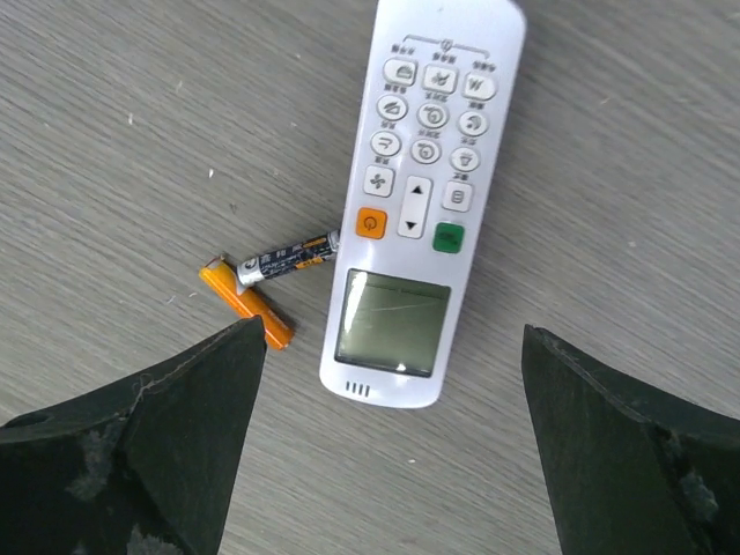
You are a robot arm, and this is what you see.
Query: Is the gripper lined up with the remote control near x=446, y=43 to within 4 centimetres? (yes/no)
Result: no
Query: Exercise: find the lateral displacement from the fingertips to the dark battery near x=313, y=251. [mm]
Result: left by 29 millimetres
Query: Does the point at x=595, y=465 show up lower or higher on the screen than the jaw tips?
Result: lower
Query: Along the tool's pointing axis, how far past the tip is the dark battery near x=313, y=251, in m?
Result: ~0.043 metres
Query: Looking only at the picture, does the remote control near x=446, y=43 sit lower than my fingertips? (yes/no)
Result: no
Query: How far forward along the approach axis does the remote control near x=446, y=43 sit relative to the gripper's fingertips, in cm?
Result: ~7.1 centimetres
